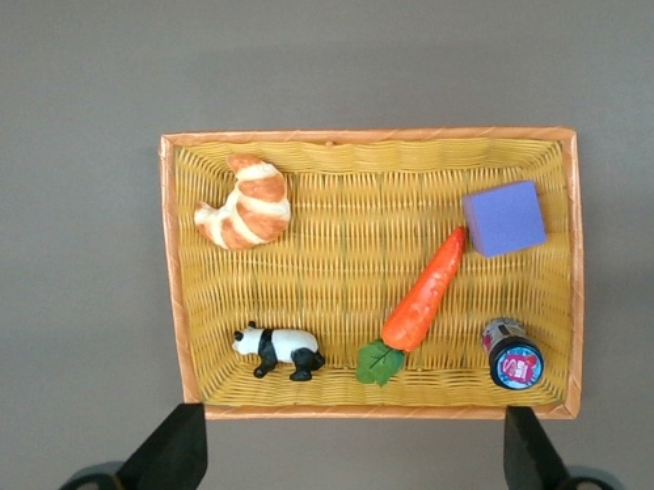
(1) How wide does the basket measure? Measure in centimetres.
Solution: 27.7 cm
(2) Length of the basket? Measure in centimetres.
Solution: 39.6 cm
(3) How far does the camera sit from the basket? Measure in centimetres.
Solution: 54.0 cm
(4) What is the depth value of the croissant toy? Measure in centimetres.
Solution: 49.7 cm
